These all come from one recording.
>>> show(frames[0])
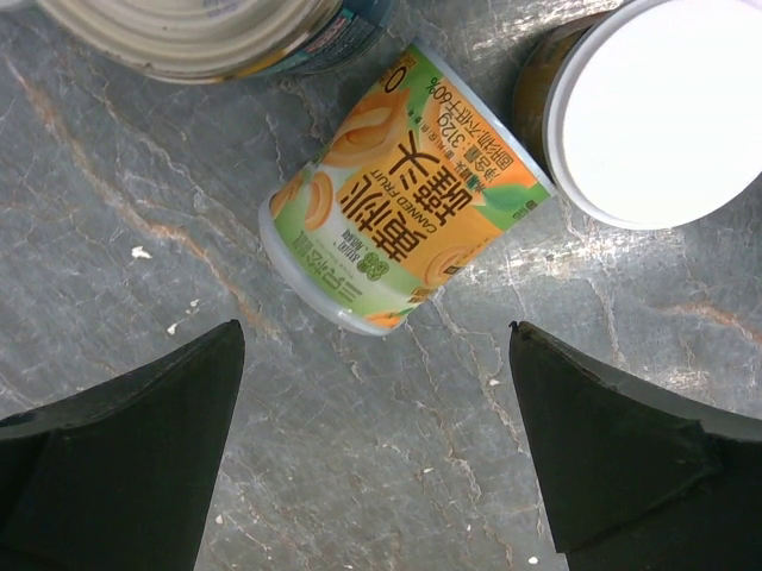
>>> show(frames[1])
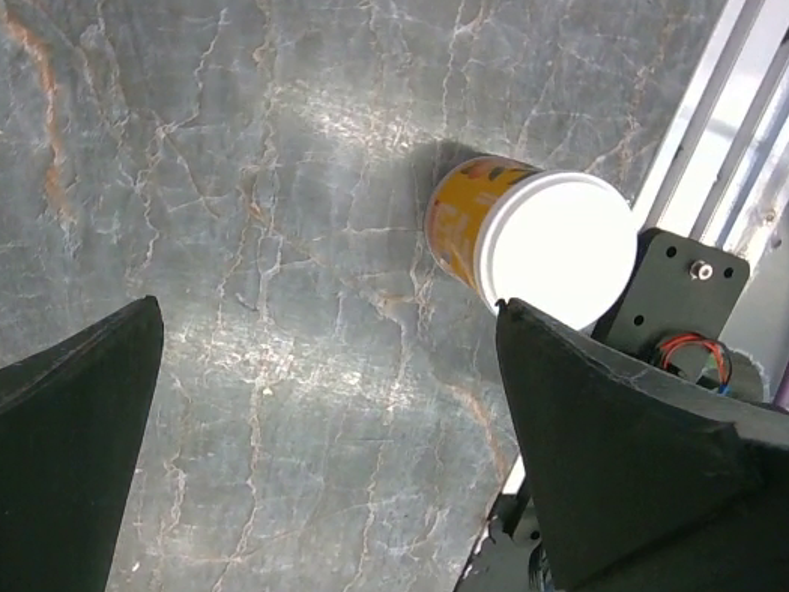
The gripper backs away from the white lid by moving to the left.
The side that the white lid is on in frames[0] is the right.
